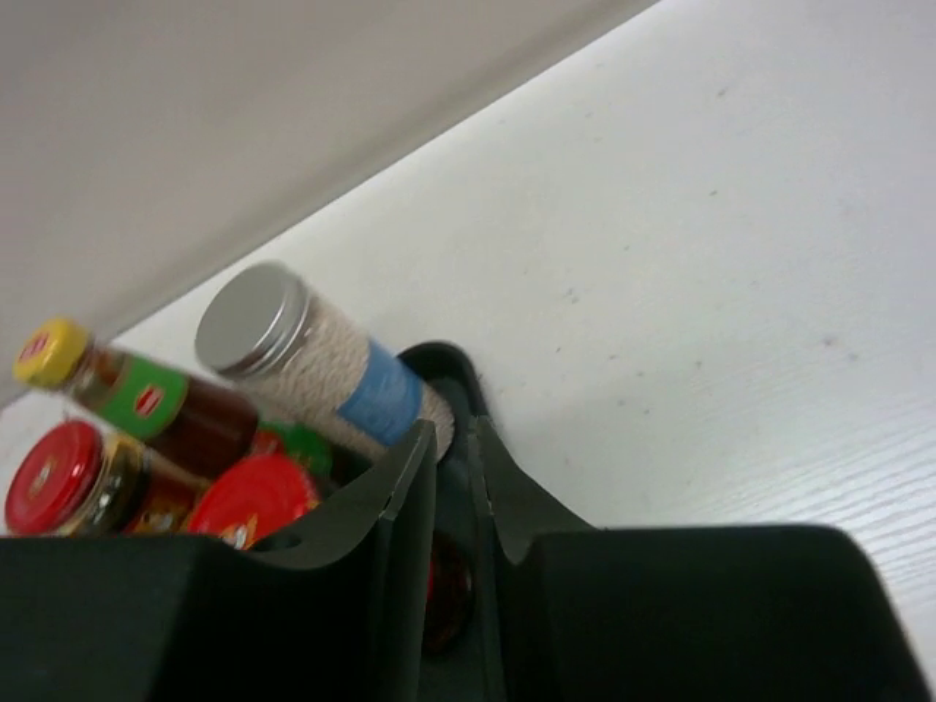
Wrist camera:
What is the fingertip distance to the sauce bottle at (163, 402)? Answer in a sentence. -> Distance is 0.196 m.
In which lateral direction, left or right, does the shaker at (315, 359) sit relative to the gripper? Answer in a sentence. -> Pretty sure it's left.
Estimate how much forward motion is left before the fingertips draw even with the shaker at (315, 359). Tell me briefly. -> Looks like 0.087 m.
